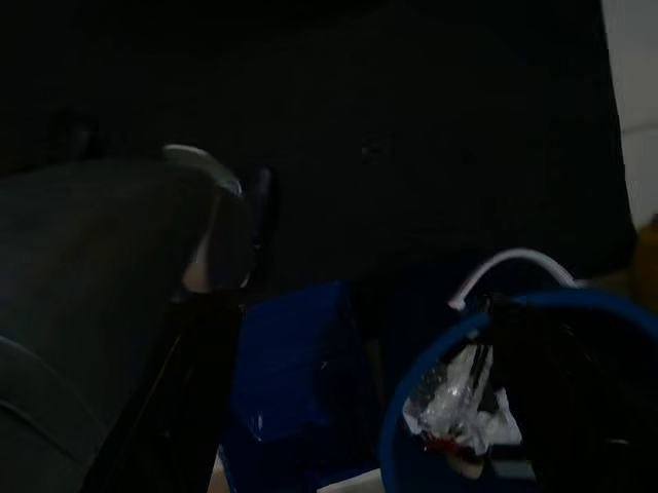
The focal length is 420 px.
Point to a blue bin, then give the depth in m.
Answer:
(410, 412), 0.325 m

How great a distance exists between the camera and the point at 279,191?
1.974 ft

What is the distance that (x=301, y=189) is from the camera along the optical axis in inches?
23.90

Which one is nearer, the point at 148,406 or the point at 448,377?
the point at 148,406

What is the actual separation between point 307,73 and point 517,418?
573 mm

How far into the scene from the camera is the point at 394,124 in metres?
0.60

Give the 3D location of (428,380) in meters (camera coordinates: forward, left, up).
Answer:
(0.324, -0.077, -0.108)

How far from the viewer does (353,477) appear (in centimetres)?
58.0

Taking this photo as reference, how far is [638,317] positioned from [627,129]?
44.8 centimetres

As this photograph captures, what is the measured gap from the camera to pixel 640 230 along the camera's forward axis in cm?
63.1

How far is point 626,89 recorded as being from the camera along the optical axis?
59.8 centimetres

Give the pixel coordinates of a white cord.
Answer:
(521, 253)

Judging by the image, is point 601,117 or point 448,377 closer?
point 448,377

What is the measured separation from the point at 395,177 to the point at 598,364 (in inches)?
21.81

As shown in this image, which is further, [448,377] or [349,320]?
[349,320]

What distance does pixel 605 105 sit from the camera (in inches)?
23.84

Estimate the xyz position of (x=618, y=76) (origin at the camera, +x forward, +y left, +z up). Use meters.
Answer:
(0.595, -0.414, 0.238)

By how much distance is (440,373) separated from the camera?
32.3 centimetres

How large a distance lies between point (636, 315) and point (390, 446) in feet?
0.64
